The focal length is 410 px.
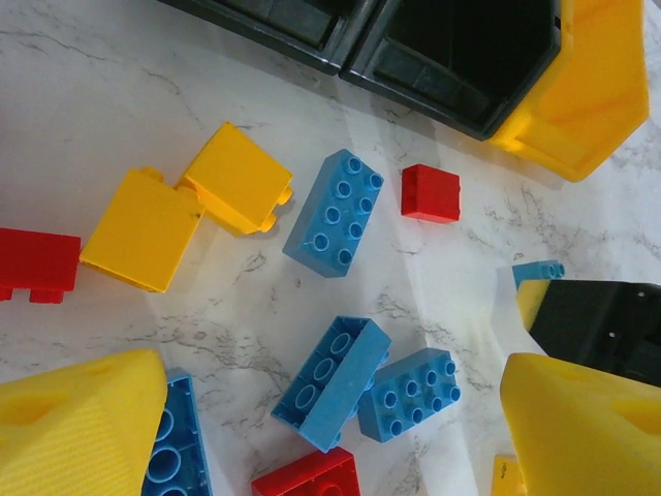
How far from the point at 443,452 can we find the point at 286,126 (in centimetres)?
22.8

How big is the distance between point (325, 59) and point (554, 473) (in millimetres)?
191

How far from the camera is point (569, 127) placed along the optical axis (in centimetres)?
34.0

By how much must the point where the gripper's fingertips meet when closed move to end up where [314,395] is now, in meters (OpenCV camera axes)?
(-0.008, 0.041, 0.097)

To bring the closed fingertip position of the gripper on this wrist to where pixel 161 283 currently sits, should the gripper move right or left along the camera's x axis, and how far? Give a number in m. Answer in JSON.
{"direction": "left", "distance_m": 0.065}

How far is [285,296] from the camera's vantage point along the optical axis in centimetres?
21.5

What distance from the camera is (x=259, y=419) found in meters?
0.201

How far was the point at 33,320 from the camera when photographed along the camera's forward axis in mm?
156

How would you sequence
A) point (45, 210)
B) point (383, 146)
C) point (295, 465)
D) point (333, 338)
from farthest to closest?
1. point (383, 146)
2. point (333, 338)
3. point (295, 465)
4. point (45, 210)

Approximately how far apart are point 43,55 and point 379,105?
179 millimetres

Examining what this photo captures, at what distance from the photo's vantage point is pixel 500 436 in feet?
0.967

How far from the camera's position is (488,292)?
30.3 centimetres

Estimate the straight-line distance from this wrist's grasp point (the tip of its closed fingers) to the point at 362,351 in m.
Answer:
0.107

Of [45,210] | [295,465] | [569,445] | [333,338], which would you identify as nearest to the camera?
[569,445]

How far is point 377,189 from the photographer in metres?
0.224

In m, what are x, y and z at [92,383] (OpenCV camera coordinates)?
(-0.044, 0.025, 0.074)

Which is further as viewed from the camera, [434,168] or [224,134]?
[434,168]

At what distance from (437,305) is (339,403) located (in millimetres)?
113

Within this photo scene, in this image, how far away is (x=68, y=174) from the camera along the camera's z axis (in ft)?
0.549

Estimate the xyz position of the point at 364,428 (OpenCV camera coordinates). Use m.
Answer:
(0.020, 0.103, 0.227)

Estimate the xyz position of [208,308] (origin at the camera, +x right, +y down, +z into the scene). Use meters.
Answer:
(-0.058, 0.030, 0.193)

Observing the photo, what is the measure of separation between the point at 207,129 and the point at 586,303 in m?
0.222

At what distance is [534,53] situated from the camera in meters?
0.239

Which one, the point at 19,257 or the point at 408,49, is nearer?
the point at 19,257

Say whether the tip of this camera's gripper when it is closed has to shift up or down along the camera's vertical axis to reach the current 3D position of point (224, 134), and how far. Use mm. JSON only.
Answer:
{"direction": "up", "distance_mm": 77}

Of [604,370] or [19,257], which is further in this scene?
[604,370]

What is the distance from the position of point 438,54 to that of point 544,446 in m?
0.285
